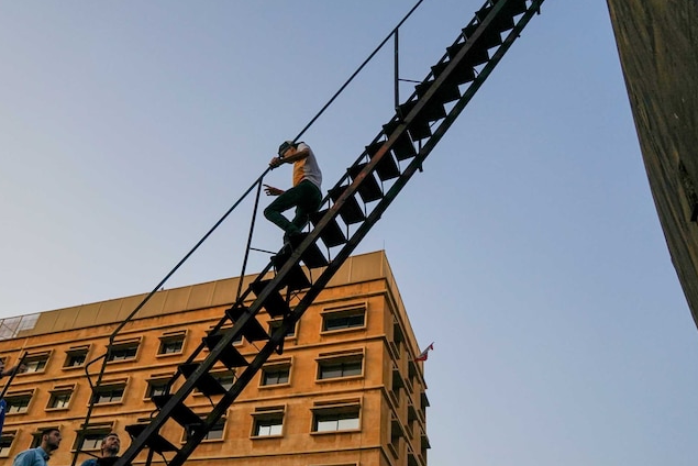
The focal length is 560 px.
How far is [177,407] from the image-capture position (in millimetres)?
6487

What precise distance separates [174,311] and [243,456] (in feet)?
37.9

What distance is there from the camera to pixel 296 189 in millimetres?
7555

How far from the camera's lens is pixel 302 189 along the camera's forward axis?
7.57 meters

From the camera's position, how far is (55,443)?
294 inches

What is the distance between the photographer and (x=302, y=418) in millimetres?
27352

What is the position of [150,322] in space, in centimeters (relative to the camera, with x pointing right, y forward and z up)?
(-1271, 3479, -572)

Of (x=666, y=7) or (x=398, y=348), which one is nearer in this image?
(x=666, y=7)

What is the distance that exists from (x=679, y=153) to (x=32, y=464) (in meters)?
7.79

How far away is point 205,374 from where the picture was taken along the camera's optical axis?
21.4ft

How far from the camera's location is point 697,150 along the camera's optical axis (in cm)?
253

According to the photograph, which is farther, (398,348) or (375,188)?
(398,348)

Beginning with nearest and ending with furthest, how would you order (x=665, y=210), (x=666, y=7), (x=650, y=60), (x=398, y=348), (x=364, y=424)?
(x=666, y=7) → (x=650, y=60) → (x=665, y=210) → (x=364, y=424) → (x=398, y=348)

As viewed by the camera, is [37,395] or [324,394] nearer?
[324,394]

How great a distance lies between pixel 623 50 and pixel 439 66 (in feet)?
14.8

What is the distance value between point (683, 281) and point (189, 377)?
208 inches

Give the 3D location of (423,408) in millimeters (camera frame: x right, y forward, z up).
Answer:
(4742, 36660, -11317)

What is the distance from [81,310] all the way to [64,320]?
1.36m

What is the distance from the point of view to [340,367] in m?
29.0

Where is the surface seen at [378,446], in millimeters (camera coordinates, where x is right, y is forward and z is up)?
(1278, 25139, -9534)

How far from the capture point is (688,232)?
3.58 meters

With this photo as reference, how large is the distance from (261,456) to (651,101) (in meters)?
26.4

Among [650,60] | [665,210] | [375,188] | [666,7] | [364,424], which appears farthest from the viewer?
[364,424]
